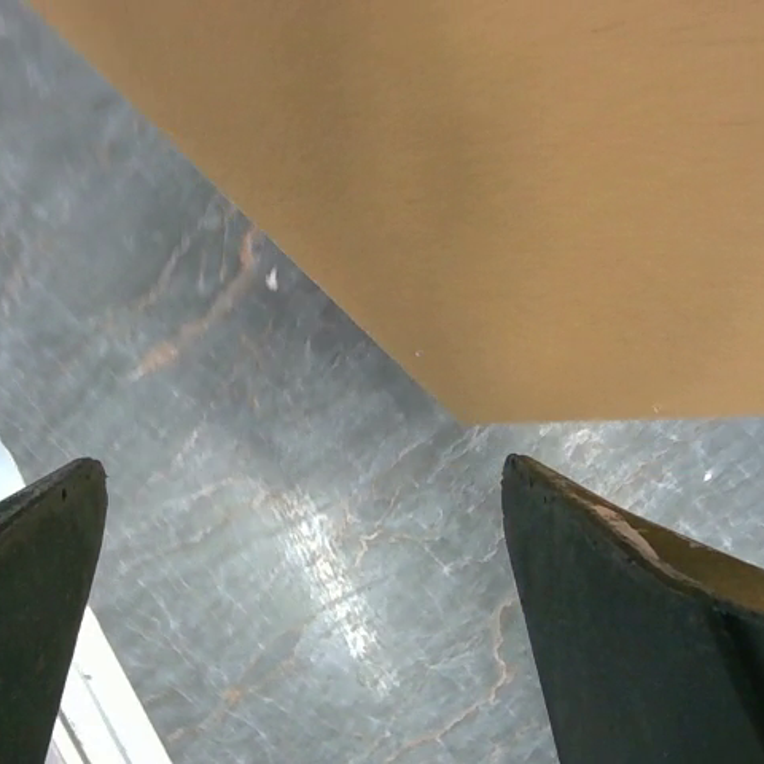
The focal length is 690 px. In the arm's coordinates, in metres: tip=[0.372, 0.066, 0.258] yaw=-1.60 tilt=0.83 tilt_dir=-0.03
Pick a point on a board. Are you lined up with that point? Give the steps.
Board: pixel (610, 175)
Going straight down, the gripper lands at: (301, 393)
Error right in the image ≈ 0.073 m
Error up in the image ≈ 0.066 m
Image right, in the arm's axes = (cos(yaw), sin(yaw)) = (cos(-1.60), sin(-1.60)) = (-0.029, -1.000)
Image up, in the arm's axes = (-sin(yaw), cos(yaw)) = (1.000, -0.029)
Move = error right · image right + error up · image up = 0.073 · (-0.029, -1.000) + 0.066 · (1.000, -0.029) = (0.064, -0.075) m
New position = tip + move = (0.372, 0.066) + (0.064, -0.075) = (0.436, -0.009) m
Distance to move = √(0.064² + (-0.075)²) = 0.099 m
Lined up (within 0.02 m)? 0.099 ≥ 0.02, so no
